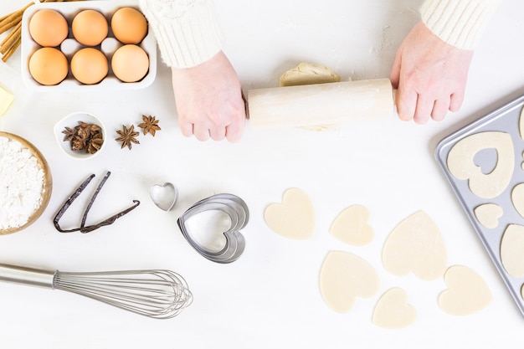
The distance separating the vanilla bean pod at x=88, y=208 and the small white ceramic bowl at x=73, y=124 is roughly 12.7 centimeters.
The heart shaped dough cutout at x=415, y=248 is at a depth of 116.9 centimeters.
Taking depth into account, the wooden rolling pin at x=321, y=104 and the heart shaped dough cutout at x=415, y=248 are 26.4 centimeters apart.
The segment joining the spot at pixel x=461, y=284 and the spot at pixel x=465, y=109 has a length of 26.0 centimeters.
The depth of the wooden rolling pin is 109.8 centimeters.
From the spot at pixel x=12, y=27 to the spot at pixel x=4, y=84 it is 8.6 centimeters.
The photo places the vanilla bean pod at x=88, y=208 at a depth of 116.7 centimeters.
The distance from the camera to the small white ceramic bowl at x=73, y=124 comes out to 114.7 centimeters.
